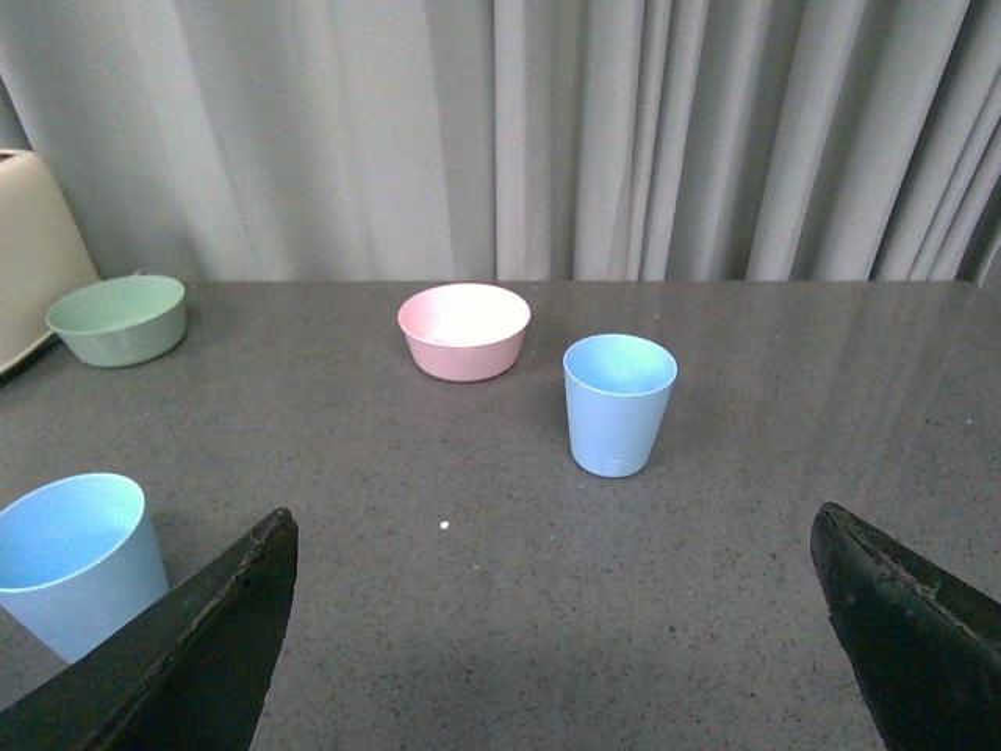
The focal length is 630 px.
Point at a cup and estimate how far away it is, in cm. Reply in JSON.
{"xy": [620, 376], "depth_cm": 47.3}
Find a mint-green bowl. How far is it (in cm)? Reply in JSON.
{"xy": [127, 329], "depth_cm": 57.8}
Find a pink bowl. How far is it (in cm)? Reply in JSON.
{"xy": [463, 329], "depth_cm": 63.9}
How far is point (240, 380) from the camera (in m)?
0.57
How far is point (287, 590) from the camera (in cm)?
9.4
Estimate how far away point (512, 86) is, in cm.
61.4
